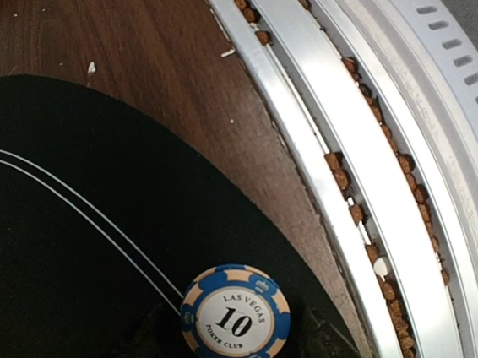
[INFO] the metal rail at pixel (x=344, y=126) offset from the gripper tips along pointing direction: 1.8 inches
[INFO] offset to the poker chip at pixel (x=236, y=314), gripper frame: right by 0.1 inches, then up by 0.4 inches, then back by 0.1 inches
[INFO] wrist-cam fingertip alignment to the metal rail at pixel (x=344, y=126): right by 1.8 inches, then up by 2.4 inches
